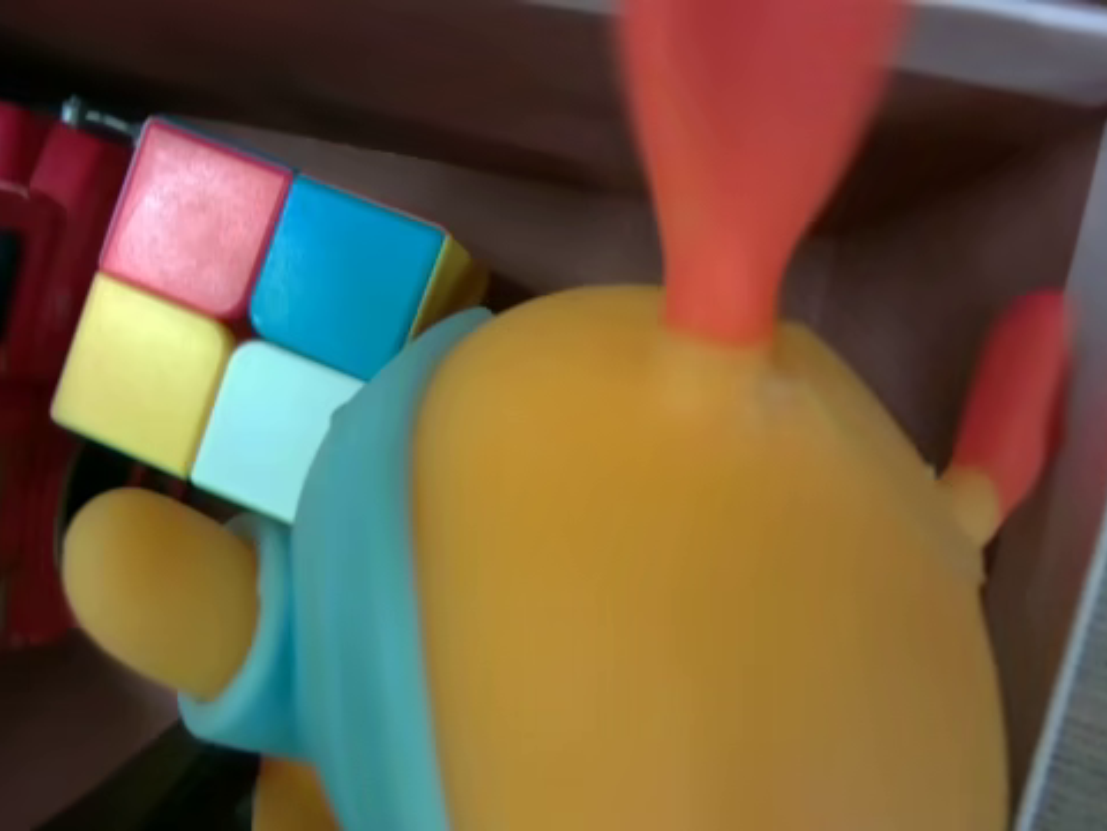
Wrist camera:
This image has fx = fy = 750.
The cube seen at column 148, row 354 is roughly 1 inch across.
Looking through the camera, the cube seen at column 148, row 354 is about 4 inches away.
